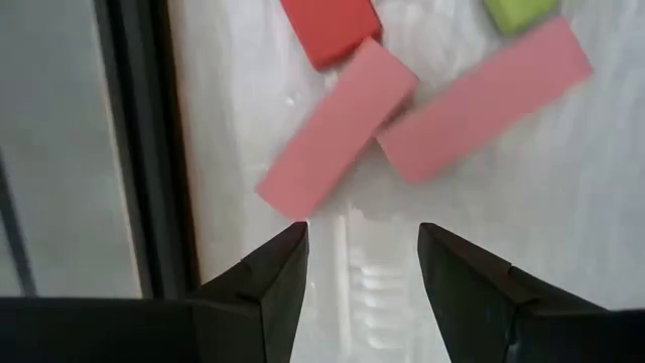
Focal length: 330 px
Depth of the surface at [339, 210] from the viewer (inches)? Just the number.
6

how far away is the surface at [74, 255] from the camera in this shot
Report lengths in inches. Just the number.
7

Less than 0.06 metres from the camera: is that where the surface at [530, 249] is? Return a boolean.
False

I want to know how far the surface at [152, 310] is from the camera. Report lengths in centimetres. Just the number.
4

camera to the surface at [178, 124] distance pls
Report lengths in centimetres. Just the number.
15

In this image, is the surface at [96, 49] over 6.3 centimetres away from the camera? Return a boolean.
True

